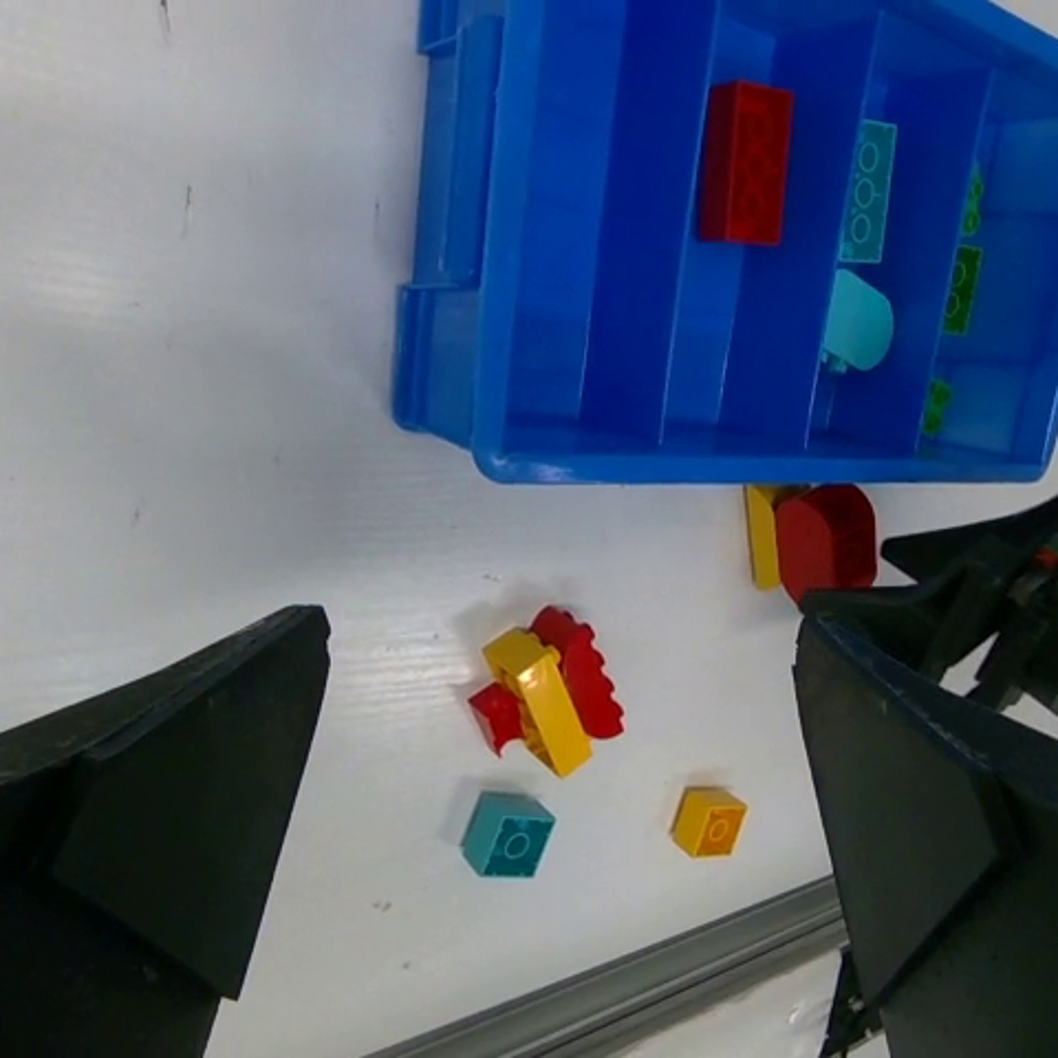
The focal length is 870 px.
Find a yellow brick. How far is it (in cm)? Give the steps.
Pixel: (710, 814)
Endpoints: (698, 855), (720, 790)
Span in pixels = √((720 - 698)² + (855 - 790)²) = 69 px
Actual span ≈ 3.8 cm
Distance = focal length × actual span / span in pixels = 870 × 3.8 / 69 = 47.9 cm
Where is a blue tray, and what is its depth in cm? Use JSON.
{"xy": [583, 342], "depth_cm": 37.2}
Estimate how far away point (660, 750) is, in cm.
47.3
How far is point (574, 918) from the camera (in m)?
0.47
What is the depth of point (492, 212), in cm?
25.4
